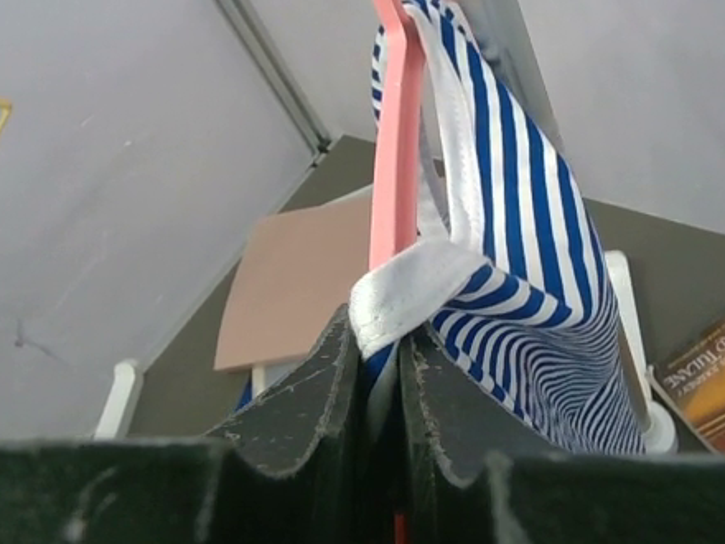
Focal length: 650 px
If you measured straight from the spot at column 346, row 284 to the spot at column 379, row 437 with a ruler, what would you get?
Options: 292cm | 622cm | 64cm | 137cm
64cm
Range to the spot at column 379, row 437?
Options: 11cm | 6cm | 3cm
11cm
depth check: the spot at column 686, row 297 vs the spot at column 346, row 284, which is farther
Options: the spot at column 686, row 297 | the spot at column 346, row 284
the spot at column 346, row 284
